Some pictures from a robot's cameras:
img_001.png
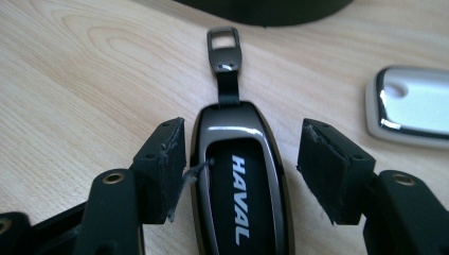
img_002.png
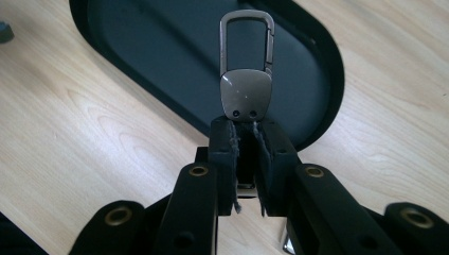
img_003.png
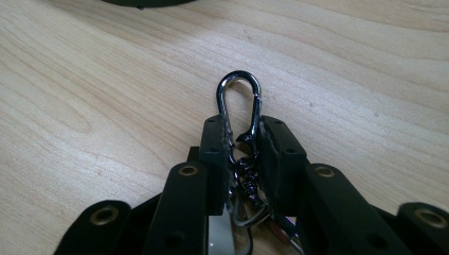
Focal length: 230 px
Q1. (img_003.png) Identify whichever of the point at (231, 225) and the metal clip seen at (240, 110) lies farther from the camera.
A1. the metal clip seen at (240, 110)

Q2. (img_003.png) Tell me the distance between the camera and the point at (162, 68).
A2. about 11.7 cm

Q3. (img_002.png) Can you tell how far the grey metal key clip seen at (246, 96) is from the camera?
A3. about 10.3 cm

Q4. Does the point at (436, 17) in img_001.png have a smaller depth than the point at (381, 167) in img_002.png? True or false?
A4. true

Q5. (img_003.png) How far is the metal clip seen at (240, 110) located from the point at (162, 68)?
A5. about 4.5 cm

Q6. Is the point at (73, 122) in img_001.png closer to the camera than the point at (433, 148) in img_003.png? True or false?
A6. false

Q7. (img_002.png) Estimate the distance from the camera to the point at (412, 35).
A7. about 25.0 cm

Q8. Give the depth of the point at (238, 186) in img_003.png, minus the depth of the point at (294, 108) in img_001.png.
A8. -3.7 cm

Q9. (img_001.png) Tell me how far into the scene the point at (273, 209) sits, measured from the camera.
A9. about 9.5 cm

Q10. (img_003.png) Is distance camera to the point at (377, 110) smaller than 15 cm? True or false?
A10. true

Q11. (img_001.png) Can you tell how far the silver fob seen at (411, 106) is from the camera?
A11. about 11.2 cm

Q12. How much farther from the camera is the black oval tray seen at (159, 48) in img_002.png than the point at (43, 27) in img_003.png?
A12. 12.7 cm

